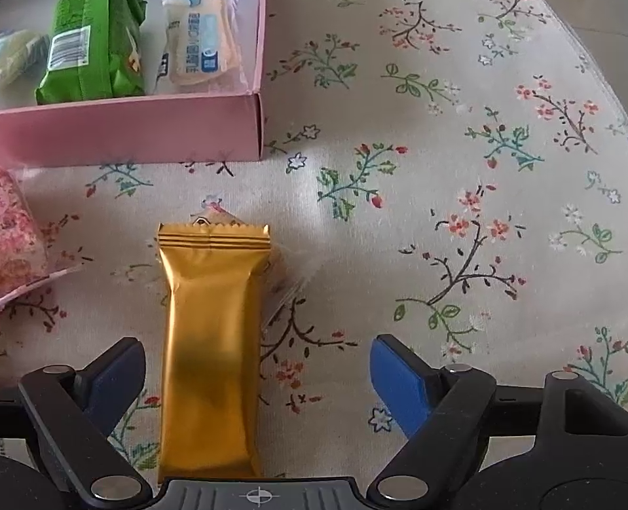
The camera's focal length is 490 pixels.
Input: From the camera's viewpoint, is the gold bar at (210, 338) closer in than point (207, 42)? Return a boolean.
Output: true
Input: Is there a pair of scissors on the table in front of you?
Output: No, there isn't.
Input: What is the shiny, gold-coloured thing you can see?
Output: It is a sealed wrapper, like that of a snack bar.
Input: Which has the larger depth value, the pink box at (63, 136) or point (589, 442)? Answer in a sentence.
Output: Ranking the pink box at (63, 136) and point (589, 442) by depth, the farther comes out as the pink box at (63, 136).
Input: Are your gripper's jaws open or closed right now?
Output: My gripper's jaws are open.
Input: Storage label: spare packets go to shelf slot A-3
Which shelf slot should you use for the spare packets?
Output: Slot A-3
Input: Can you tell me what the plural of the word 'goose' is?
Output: The plural of 'goose' is 'geese'.
